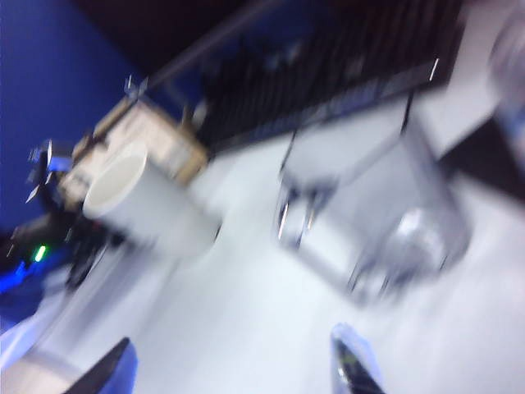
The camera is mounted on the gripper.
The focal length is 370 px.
Exercise: find the lateral displacement from the fingertips to the black keyboard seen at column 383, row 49. Measure in inches. No need to be exact. Answer: Right 5 inches
Estimate the distance between the fingertips and the white ceramic cup. Measure in inches. No need to be exact. Answer: 11 inches
Along the approach axis, how far is the black keyboard ahead of the jaws? Measure in inches. No need to be exact. Answer: 14 inches
